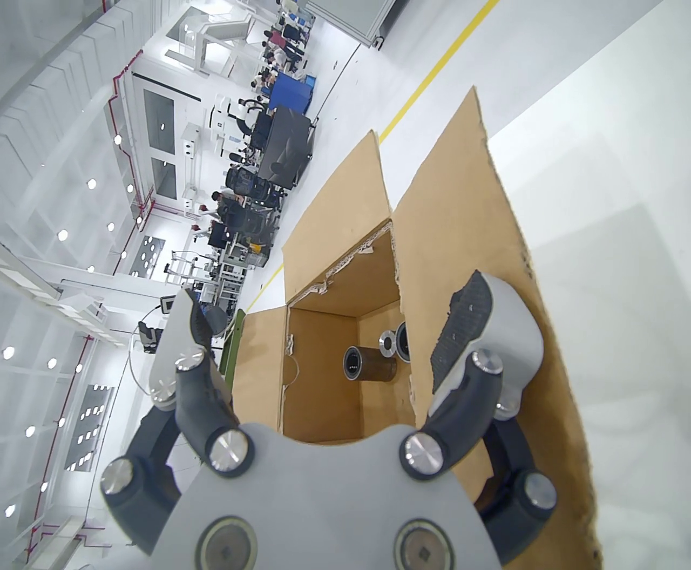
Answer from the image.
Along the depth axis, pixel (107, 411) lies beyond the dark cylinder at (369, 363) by 4.90 m.
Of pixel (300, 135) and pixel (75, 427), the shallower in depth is pixel (300, 135).
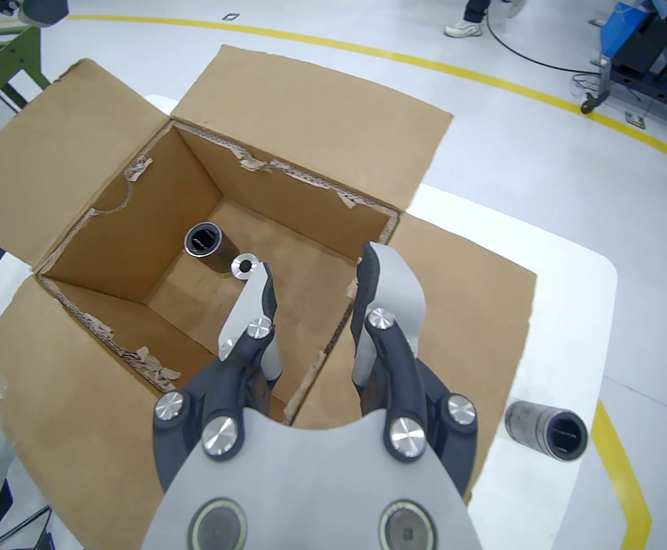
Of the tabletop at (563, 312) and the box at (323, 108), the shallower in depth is the box.
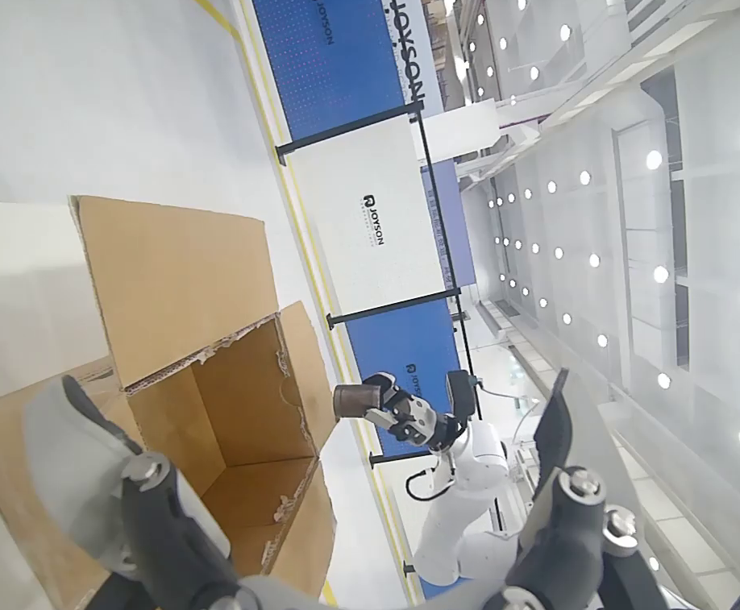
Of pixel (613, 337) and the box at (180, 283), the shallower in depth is the box at (180, 283).
